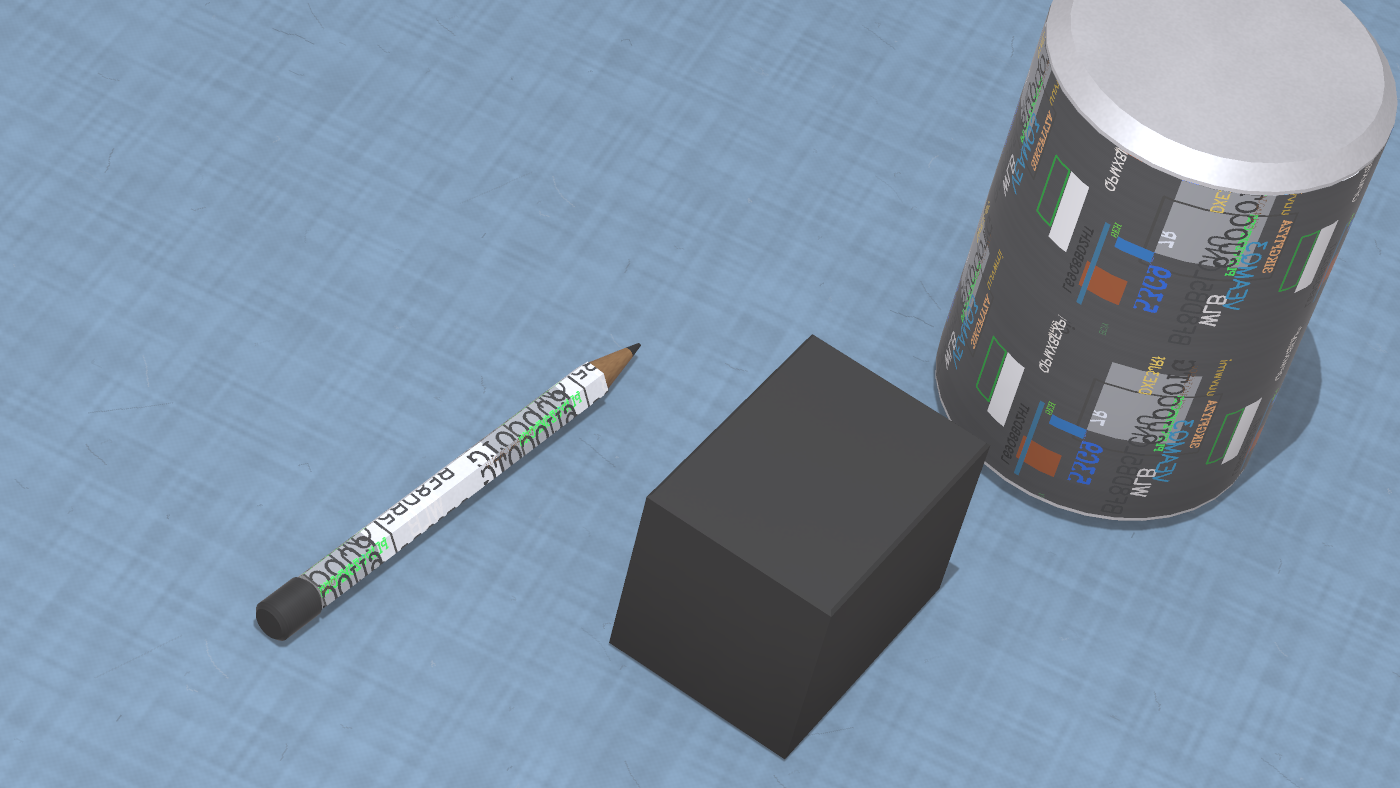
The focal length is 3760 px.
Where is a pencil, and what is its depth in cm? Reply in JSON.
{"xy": [437, 497], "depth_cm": 78.2}
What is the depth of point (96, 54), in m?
0.86
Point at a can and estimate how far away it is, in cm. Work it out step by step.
Position in the image: (1159, 243)
Endpoints: (991, 185), (1320, 294)
Apparent size = √((1320 − 991)² + (294 − 185)²) = 347 px
True size ≈ 7.2 cm
Depth = focal length × true size / apparent size = 3760 × 7.2 / 347 = 78.0 cm
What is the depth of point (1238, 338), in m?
0.78
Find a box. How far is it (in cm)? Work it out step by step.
Position in the image: (796, 544)
Endpoints: (691, 696), (896, 387)
Apparent size = √((896 − 691)² + (696 − 387)²) = 371 px
True size ≈ 7.6 cm
Depth = focal length × true size / apparent size = 3760 × 7.6 / 371 = 77.0 cm
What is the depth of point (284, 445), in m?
0.80
